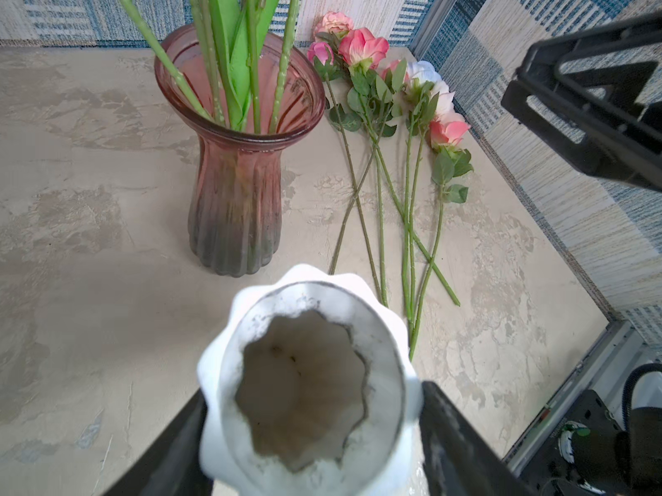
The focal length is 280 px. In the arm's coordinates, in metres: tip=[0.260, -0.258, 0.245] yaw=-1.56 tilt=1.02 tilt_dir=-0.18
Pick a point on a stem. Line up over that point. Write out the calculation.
Stem: at (288, 38)
Where the gripper would land: (252, 409)
Offset right in the picture ≈ -0.024 m (measured in the arm's xy plane; from this camera angle, the point appears right of the landing spot)
Offset up in the picture ≈ 0.190 m
Picture right, in the arm's axes = (cos(yaw), sin(yaw)) = (cos(-1.56), sin(-1.56)) = (0.011, -1.000)
Picture up, in the arm's axes = (-sin(yaw), cos(yaw)) = (1.000, 0.011)
Move = offset right × picture right + offset up × picture up = -0.024 × (0.011, -1.000) + 0.190 × (1.000, 0.011) = (0.190, 0.026) m
New position = tip + move = (0.260, -0.258) + (0.190, 0.026) = (0.450, -0.232) m
Distance to move = √(0.190² + 0.026²) = 0.192 m
Already lined up (within 0.02 m)? 0.192 ≥ 0.02, so no
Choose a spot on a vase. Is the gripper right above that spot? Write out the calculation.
Vase: at (236, 199)
Where the gripper would land: (252, 409)
Offset right in the picture ≈ -0.043 m
Offset up in the picture ≈ 0.137 m
Picture right, in the arm's axes = (cos(yaw), sin(yaw)) = (cos(-1.56), sin(-1.56)) = (0.011, -1.000)
Picture up, in the arm's axes = (-sin(yaw), cos(yaw)) = (1.000, 0.011)
Move = offset right × picture right + offset up × picture up = -0.043 × (0.011, -1.000) + 0.137 × (1.000, 0.011) = (0.137, 0.045) m
New position = tip + move = (0.260, -0.258) + (0.137, 0.045) = (0.397, -0.213) m
Distance to move = √(0.137² + 0.045²) = 0.144 m
Lined up (within 0.02 m)? 0.144 ≥ 0.02, so no
